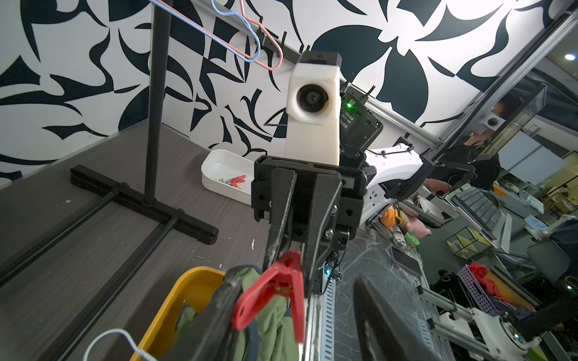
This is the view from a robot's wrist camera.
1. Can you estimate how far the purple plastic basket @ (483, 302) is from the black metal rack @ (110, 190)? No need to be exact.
About 1681 mm
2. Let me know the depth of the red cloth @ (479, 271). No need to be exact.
About 1253 mm
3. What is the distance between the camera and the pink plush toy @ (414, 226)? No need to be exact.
About 1011 mm
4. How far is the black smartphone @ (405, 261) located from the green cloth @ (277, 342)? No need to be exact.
About 738 mm
